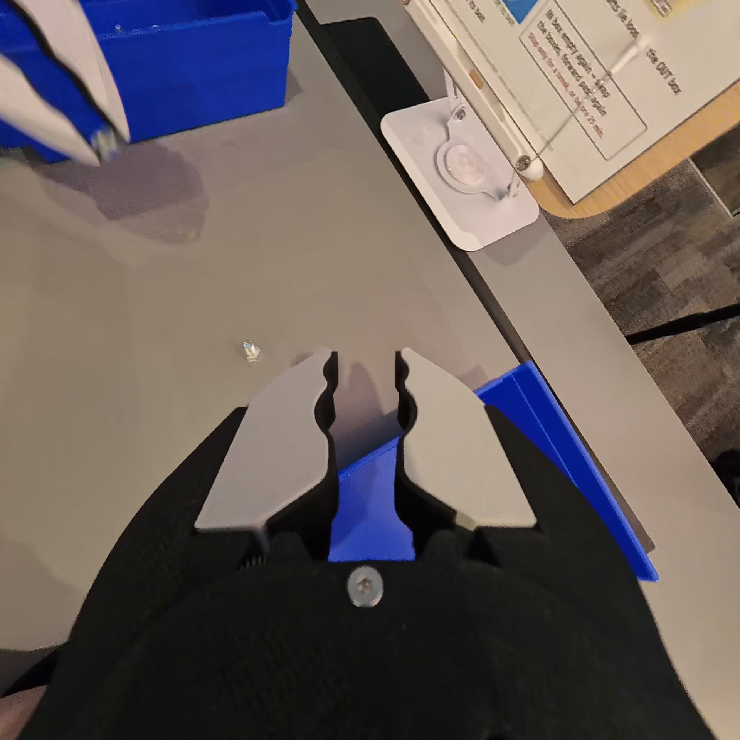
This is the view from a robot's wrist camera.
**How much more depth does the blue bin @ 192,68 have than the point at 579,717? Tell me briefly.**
About 10.3 inches.

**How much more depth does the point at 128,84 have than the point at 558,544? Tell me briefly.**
About 8.9 inches.

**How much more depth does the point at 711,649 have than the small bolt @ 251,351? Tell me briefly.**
About 2.7 inches.

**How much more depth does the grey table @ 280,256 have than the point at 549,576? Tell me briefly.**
About 11.7 inches.

